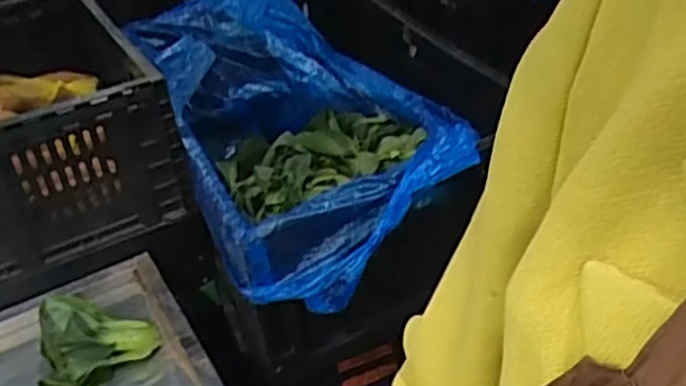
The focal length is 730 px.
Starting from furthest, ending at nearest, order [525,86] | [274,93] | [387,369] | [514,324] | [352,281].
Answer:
[274,93] → [387,369] → [352,281] → [525,86] → [514,324]

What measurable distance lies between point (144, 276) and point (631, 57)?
0.724 meters

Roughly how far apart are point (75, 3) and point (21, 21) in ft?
0.280

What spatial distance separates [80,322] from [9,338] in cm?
13.8

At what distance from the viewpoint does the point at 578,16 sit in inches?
9.93

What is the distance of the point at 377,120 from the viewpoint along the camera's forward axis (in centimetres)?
113.5

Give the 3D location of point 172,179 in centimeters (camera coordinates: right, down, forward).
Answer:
(-20.1, -1.6, 88.0)

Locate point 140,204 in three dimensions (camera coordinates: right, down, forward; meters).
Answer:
(-0.240, 0.013, 0.881)

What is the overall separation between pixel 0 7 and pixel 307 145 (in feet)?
1.443

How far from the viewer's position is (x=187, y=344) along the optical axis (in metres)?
0.777

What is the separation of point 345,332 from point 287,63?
0.481 m

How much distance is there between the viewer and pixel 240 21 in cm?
116.3

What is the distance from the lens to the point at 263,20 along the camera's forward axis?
115.6 centimetres

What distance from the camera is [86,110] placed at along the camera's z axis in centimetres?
78.9

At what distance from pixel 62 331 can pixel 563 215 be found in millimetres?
634

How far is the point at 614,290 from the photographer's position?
21.8 centimetres

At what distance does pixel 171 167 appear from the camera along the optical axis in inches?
34.32

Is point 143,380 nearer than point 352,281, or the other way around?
point 352,281

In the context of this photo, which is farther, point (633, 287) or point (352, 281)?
point (352, 281)

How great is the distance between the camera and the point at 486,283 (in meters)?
0.298

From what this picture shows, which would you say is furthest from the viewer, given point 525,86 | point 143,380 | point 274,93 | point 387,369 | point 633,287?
point 274,93

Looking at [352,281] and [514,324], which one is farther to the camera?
[352,281]

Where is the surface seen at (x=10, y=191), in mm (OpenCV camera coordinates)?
(-350, -1, 793)
